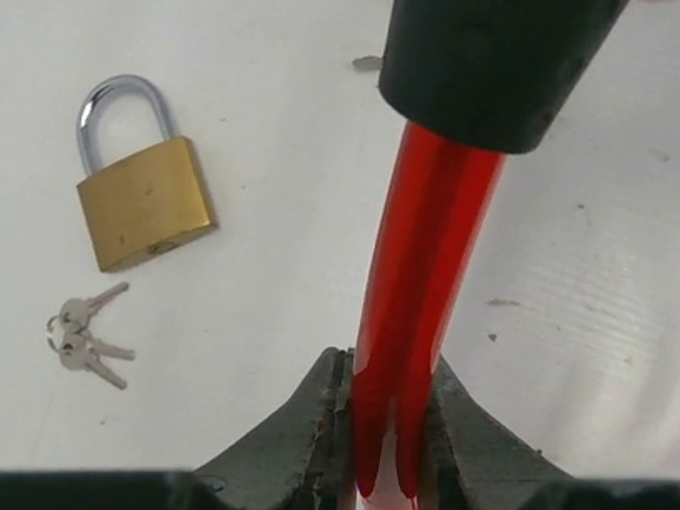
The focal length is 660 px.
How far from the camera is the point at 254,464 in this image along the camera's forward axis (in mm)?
81

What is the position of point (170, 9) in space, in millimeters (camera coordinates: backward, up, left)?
(-369, 134, 92)

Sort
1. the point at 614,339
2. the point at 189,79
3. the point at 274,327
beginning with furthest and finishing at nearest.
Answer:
the point at 189,79
the point at 274,327
the point at 614,339

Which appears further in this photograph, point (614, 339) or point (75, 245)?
point (75, 245)

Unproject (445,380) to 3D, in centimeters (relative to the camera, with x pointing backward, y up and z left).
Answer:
(-11.7, -2.3, -1.9)

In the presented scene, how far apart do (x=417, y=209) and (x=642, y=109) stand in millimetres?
257

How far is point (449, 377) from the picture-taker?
0.120m

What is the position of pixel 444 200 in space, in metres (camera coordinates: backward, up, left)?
(-0.078, 0.006, -0.012)

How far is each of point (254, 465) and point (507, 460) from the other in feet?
0.104

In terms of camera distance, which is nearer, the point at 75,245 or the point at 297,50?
the point at 297,50

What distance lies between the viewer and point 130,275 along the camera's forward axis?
356 millimetres

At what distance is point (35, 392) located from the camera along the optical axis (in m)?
0.364

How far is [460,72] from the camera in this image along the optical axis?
0.214 ft

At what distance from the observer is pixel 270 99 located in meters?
0.346

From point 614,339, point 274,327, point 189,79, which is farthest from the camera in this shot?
point 189,79

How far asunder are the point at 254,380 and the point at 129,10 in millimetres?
217

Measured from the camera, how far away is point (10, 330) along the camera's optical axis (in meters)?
0.373

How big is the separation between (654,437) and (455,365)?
0.305 ft

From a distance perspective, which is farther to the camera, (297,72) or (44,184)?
(44,184)

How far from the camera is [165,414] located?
0.341 metres

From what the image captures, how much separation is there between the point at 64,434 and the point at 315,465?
31.9 cm

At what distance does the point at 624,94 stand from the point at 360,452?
0.248m

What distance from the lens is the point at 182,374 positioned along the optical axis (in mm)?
341
